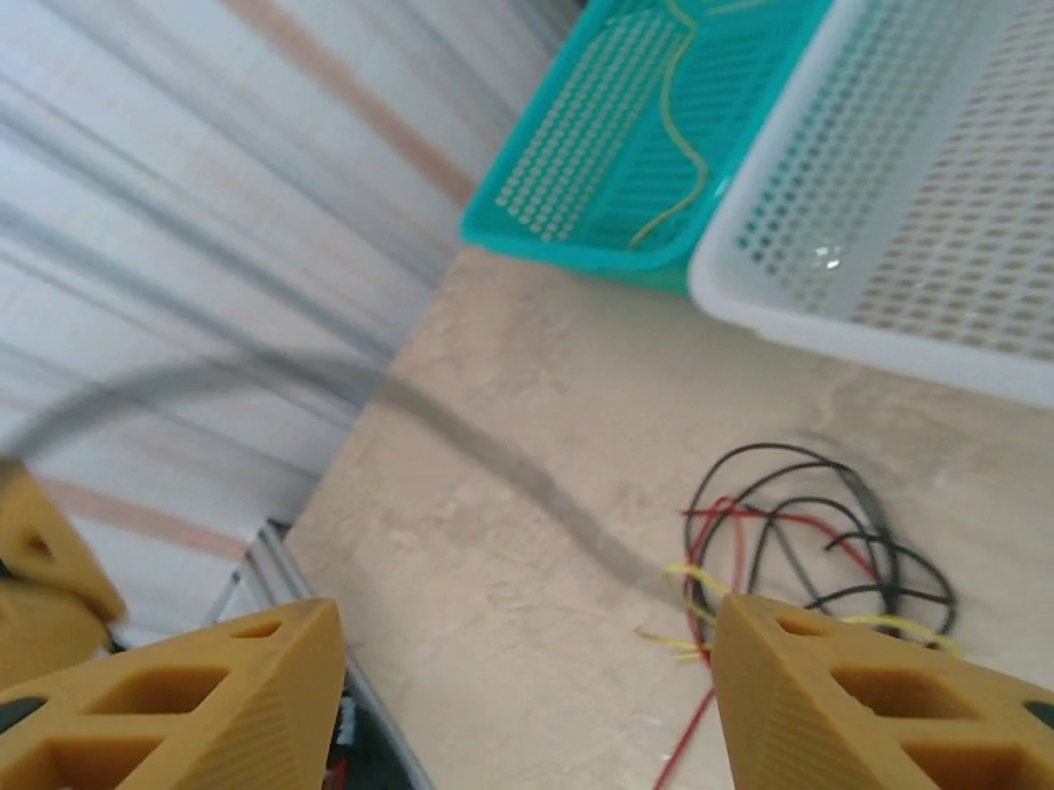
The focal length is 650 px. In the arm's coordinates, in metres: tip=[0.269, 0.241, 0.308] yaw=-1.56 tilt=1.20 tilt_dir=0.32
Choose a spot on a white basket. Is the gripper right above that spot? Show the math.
White basket: at (880, 234)
Where the gripper would land: (955, 785)
Offset right in the picture: about 0.063 m (as if seen from straight overhead; perspective puts the point's pixel left of the landing spot)
Offset up in the picture: about 0.291 m
Picture right, in the arm's axes = (cos(yaw), sin(yaw)) = (cos(-1.56), sin(-1.56)) = (0.011, -1.000)
Picture up, in the arm's axes = (-sin(yaw), cos(yaw)) = (1.000, 0.011)
Move = offset right * picture right + offset up * picture up = 0.063 * (0.011, -1.000) + 0.291 * (1.000, 0.011) = (0.292, -0.060) m
New position = tip + move = (0.269, 0.241) + (0.292, -0.060) = (0.561, 0.181) m
Length of the move = sqrt(0.292^2 + (-0.060)^2) = 0.298 m
Lined up (within 0.02 m)? 0.298 >= 0.02, so no
